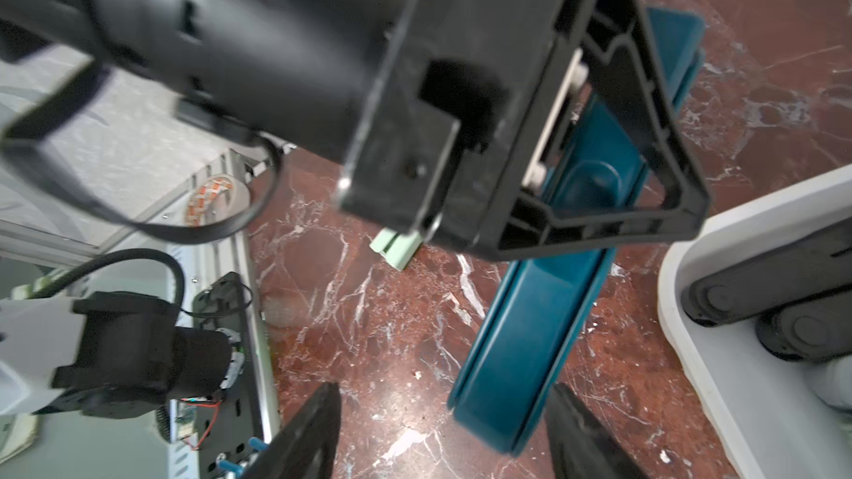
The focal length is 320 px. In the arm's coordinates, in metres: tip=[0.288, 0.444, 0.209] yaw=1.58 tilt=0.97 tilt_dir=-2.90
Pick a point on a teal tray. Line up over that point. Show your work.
Teal tray: at (536, 322)
Going straight down, the gripper lands at: (449, 395)
Gap right in the image ~ 0.030 m
Gap up in the image ~ 0.019 m
Image right, in the arm's axes = (cos(yaw), sin(yaw)) = (cos(1.58), sin(1.58)) = (-0.009, 1.000)
Image up, in the arm's axes = (-sin(yaw), cos(yaw)) = (-1.000, -0.009)
Move = gap right * image right + gap up * image up = 0.030 * (-0.009, 1.000) + 0.019 * (-1.000, -0.009) = (-0.019, 0.030) m
New position = tip + move = (0.288, 0.444) + (-0.019, 0.030) = (0.269, 0.474) m
Distance to move = sqrt((-0.019)**2 + 0.030**2) = 0.036 m
Lined up to begin with (within 0.02 m)? 0.036 >= 0.02, so no
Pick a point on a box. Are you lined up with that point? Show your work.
Box: at (706, 396)
Going straight down, the gripper lands at: (449, 395)
Gap right in the image ~ 0.107 m
Gap up in the image ~ 0.000 m
Image right, in the arm's axes = (cos(yaw), sin(yaw)) = (cos(1.58), sin(1.58)) = (-0.009, 1.000)
Image up, in the arm's axes = (-sin(yaw), cos(yaw)) = (-1.000, -0.009)
Move = gap right * image right + gap up * image up = 0.107 * (-0.009, 1.000) + 0.000 * (-1.000, -0.009) = (-0.001, 0.107) m
New position = tip + move = (0.288, 0.444) + (-0.001, 0.107) = (0.287, 0.551) m
Distance to move = sqrt((-0.001)**2 + 0.107**2) = 0.107 m
Lined up (within 0.02 m)? 0.107 >= 0.02, so no
